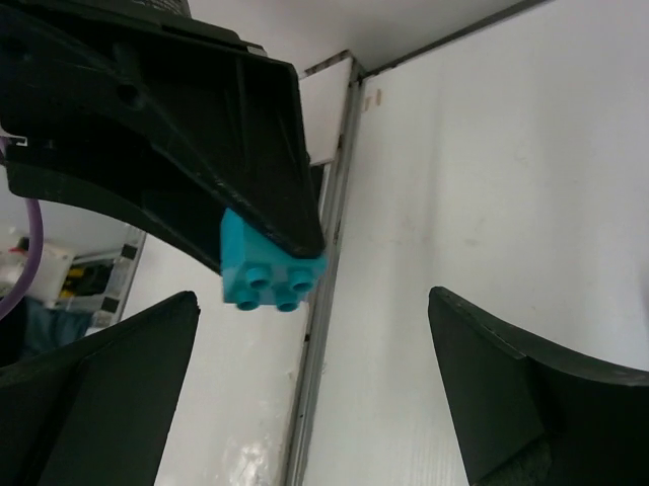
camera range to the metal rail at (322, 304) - 19 in
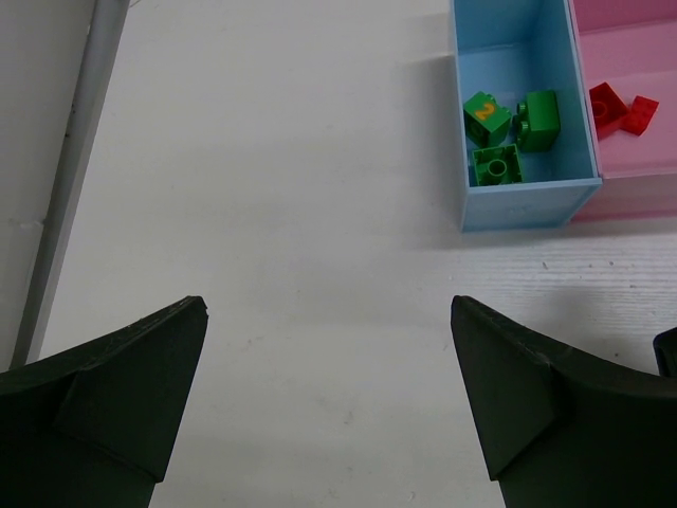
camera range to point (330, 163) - 14 in
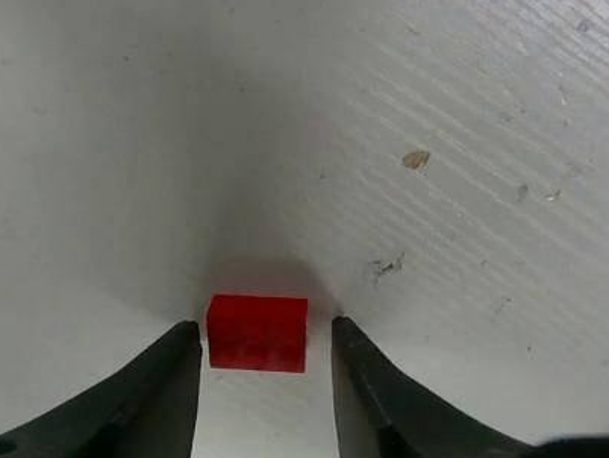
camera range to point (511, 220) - 5 in
